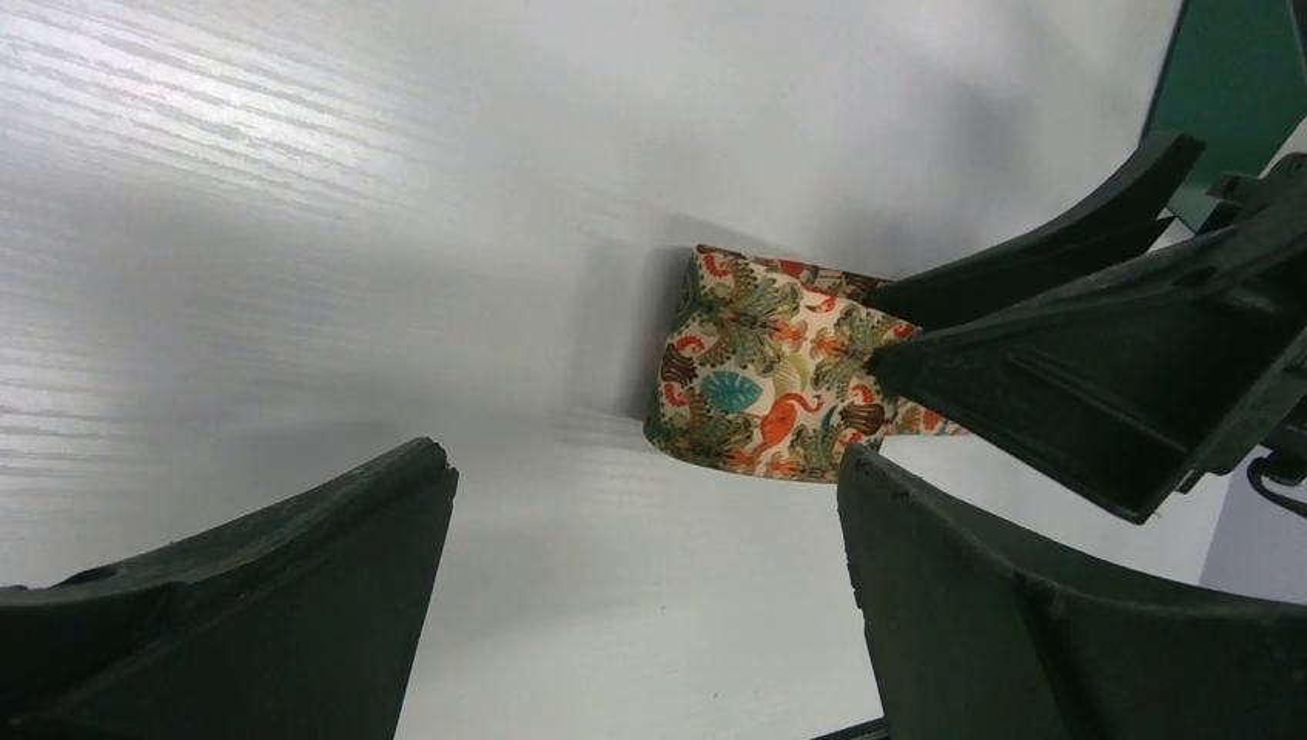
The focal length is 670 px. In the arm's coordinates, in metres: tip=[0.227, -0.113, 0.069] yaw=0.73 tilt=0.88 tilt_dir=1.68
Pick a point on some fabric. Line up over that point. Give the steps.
Fabric: pixel (774, 400)
Where the gripper would land: (530, 398)
Offset right in the image ≈ 0.063 m
Offset up in the image ≈ -0.001 m
Image right, in the arm's axes = (cos(yaw), sin(yaw)) = (cos(0.73), sin(0.73)) = (0.745, 0.667)
Image up, in the arm's axes = (-sin(yaw), cos(yaw)) = (-0.667, 0.745)
Move = offset right · image right + offset up · image up = 0.063 · (0.745, 0.667) + (-0.001) · (-0.667, 0.745) = (0.048, 0.041) m
Target = tip + move = (0.227, -0.113) + (0.048, 0.041) = (0.275, -0.072) m
Distance to move = √(0.048² + 0.041²) = 0.063 m
Lined up to begin with (within 0.02 m)? 0.063 ≥ 0.02, so no
